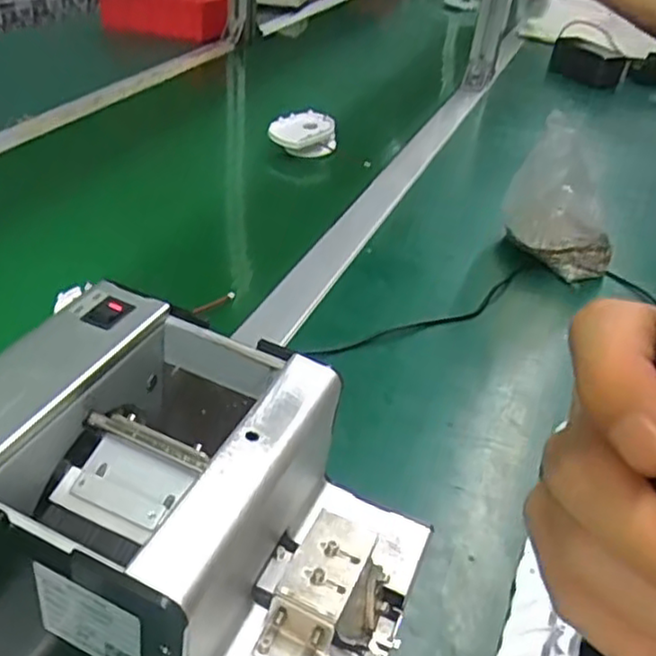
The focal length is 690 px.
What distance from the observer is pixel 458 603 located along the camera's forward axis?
372 millimetres

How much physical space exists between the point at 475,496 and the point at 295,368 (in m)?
0.206

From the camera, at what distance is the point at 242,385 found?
0.299 meters

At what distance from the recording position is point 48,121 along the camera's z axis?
0.863 m

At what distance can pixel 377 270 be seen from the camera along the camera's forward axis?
63.1 cm

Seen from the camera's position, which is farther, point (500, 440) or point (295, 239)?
point (295, 239)

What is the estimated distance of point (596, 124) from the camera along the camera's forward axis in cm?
134.8

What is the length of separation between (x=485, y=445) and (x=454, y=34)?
217.0cm

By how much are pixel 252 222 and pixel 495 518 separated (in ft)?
3.693

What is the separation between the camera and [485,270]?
2.103ft

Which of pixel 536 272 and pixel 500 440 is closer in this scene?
pixel 500 440

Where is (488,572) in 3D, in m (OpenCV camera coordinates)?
(0.089, 0.137, 0.389)

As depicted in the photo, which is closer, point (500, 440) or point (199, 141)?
point (500, 440)

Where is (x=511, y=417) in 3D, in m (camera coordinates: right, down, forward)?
(0.130, 0.064, 0.500)

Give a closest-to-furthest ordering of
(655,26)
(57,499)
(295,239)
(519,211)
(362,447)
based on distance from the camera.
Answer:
(57,499) → (362,447) → (519,211) → (295,239) → (655,26)

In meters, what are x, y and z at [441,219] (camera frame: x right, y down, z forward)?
(0.113, -0.108, 0.707)

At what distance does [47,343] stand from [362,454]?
234 millimetres

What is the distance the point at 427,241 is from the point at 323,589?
0.458 m

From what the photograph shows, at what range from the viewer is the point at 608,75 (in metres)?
1.304

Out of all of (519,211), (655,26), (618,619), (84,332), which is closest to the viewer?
(618,619)

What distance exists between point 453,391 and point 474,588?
16.4 cm

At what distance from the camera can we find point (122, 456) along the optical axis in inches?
10.19

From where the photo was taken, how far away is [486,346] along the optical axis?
562 millimetres
